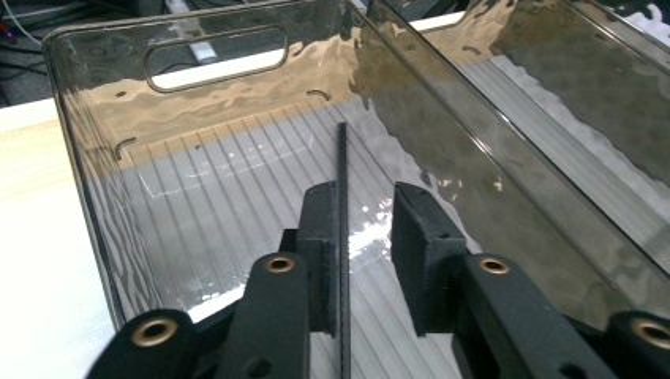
pixel <255, 59> distance from viewpoint	21.1 centimeters
pixel <536, 73> depth	30.6 centimeters
estimated depth of pixel <136, 231>	17.3 centimeters
